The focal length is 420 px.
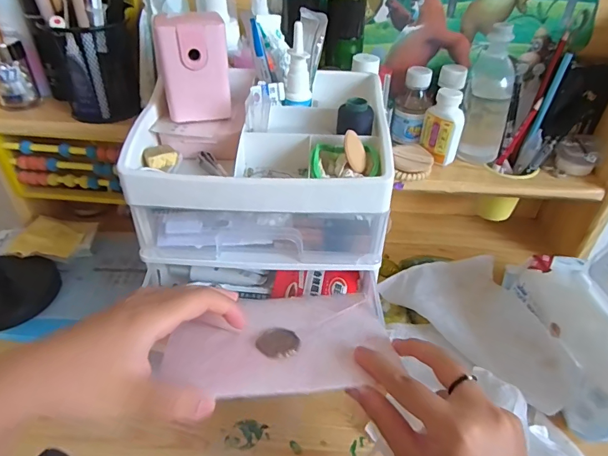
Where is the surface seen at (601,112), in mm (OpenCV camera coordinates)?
(349, -135, 492)

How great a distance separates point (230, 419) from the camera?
0.39 m

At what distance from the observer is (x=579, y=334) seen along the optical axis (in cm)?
37.3

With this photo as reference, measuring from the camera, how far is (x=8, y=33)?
1.582ft

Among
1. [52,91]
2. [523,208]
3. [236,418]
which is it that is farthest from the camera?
[523,208]

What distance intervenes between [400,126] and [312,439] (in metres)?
0.36

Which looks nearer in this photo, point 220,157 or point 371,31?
point 220,157

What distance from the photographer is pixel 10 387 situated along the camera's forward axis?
21.5 centimetres

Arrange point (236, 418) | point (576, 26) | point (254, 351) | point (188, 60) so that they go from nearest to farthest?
point (254, 351) < point (188, 60) < point (236, 418) < point (576, 26)

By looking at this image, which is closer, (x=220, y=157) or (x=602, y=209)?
(x=220, y=157)

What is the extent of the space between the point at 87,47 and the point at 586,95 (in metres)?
0.55

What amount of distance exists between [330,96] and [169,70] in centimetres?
15.5

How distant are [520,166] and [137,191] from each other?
44.5 centimetres

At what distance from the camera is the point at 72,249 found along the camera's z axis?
516mm

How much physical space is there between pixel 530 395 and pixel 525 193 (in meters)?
0.22

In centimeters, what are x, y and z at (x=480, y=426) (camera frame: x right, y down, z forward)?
(9.2, 10.3, 21.8)

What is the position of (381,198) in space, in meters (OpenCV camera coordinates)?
(0.060, -0.023, 0.322)

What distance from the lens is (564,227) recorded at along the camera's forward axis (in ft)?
1.85

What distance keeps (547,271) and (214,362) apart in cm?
33.9

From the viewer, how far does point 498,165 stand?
0.52 metres

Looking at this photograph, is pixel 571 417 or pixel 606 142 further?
pixel 606 142

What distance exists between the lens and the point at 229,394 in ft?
0.83

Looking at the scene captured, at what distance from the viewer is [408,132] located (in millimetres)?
516
